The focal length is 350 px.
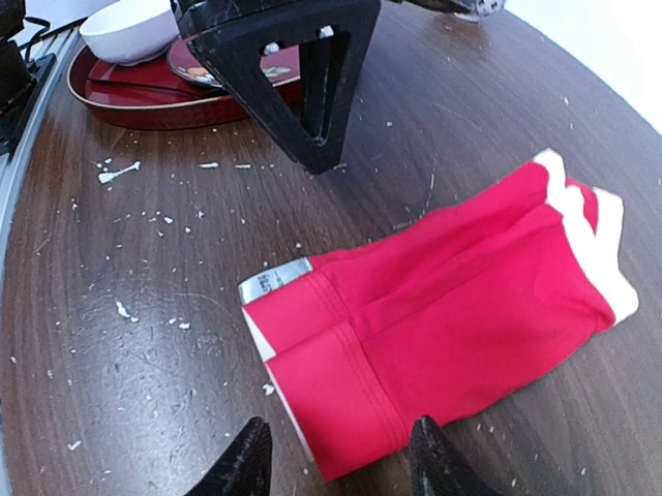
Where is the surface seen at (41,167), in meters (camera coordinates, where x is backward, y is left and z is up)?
(-0.206, 0.232, 0.062)

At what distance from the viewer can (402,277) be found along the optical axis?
0.145m

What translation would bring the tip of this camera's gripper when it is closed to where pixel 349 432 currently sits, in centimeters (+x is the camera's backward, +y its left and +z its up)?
(-1.9, -0.3, -1.0)

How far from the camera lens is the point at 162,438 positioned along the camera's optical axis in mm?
125

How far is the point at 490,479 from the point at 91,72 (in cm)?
44.9

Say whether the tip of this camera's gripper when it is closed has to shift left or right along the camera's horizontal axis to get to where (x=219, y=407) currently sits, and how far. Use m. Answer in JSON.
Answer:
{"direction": "left", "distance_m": 0.052}

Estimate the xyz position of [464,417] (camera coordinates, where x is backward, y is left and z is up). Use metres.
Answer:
(-0.130, -0.055, -0.073)

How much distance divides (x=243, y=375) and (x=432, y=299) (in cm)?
8.9

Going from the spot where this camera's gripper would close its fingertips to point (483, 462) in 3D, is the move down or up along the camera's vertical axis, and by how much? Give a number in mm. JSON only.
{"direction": "down", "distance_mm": 42}

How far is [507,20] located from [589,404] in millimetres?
566

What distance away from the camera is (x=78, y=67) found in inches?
9.91

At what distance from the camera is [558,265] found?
15.8cm

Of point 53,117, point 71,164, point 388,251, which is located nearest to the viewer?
point 388,251

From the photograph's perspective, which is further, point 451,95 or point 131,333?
point 451,95

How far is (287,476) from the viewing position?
122mm

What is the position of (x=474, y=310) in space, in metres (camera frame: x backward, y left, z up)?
(-0.144, -0.060, -0.028)

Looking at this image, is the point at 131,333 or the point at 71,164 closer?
the point at 131,333

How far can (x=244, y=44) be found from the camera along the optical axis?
9.7 cm

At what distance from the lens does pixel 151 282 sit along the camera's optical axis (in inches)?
6.48

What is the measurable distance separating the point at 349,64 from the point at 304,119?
0.035 m

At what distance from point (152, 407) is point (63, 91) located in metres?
0.337

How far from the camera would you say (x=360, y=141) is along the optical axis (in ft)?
0.762

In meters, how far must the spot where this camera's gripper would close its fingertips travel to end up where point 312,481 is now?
0.052

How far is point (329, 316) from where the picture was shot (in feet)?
0.435

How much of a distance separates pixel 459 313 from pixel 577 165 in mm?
207

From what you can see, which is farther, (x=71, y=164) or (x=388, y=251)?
(x=71, y=164)

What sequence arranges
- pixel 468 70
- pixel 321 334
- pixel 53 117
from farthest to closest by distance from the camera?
pixel 468 70, pixel 53 117, pixel 321 334
